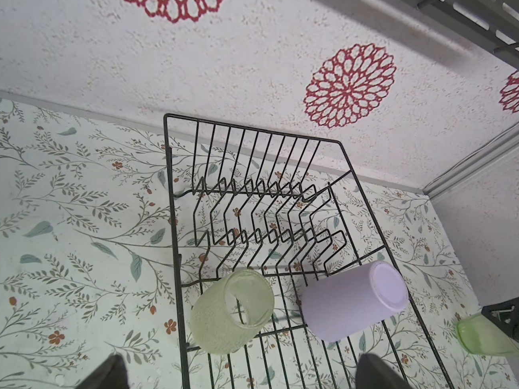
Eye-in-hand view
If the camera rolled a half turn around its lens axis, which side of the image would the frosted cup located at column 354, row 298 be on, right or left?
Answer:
left
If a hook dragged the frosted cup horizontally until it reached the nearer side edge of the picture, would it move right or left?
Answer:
right
